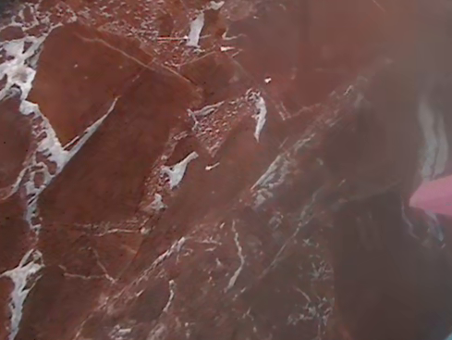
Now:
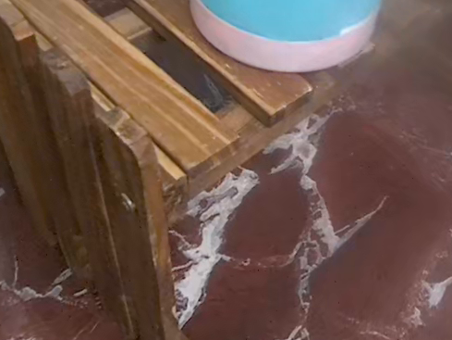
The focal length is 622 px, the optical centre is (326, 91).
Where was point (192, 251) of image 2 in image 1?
out of view
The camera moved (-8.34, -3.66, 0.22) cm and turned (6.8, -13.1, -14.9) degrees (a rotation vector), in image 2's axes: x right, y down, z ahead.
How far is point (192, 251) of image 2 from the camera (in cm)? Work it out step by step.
Same point in image 1: out of view, so can't triangulate
Estimated depth ≈ 36.6 cm
